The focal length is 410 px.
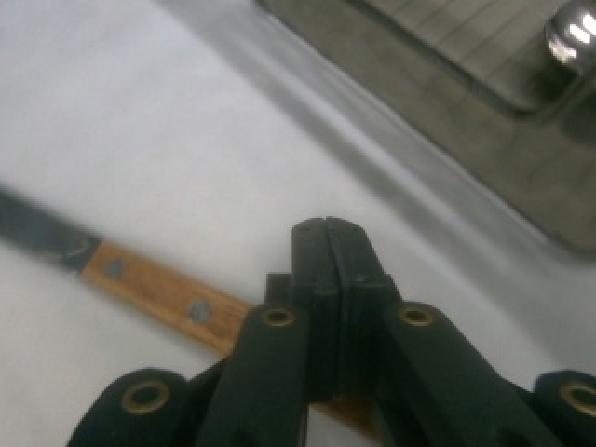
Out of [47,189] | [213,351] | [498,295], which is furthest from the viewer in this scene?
[47,189]

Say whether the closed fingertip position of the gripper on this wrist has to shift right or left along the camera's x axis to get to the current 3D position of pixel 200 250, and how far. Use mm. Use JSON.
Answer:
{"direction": "left", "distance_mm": 35}

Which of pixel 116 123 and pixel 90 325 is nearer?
pixel 90 325

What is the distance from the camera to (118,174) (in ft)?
0.43

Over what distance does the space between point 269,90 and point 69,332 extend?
0.320ft

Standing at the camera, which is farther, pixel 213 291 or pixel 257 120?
pixel 257 120

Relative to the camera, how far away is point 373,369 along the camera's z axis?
0.246ft

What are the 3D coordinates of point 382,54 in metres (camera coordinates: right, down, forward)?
(0.024, -0.047, 0.113)

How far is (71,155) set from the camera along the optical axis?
5.26 inches

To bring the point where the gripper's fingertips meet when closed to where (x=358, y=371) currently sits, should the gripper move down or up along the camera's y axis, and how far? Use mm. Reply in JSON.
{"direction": "down", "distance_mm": 21}

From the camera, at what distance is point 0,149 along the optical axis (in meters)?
0.14

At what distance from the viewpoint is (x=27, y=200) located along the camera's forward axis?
0.419 ft

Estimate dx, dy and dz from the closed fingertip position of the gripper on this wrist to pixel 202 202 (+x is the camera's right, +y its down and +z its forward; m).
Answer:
(-0.036, -0.013, 0.012)

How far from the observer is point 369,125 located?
13.1 cm

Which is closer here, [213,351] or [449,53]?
[213,351]

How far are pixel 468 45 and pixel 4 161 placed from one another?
0.16 metres

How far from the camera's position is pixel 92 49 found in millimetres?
152

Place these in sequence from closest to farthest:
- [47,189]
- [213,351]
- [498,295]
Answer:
1. [213,351]
2. [498,295]
3. [47,189]

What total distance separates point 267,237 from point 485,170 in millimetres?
63

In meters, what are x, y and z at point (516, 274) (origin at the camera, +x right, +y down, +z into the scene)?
(0.059, 0.014, 0.111)

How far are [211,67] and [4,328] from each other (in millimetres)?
106

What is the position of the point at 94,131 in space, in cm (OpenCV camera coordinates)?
(-7.0, -3.2, 13.7)

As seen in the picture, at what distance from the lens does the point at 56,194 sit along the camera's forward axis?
0.13 metres

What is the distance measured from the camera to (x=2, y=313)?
11.4cm

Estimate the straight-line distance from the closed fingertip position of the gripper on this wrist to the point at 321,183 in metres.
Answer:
0.02

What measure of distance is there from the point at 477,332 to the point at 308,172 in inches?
2.57

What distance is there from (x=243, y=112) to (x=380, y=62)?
0.156 ft
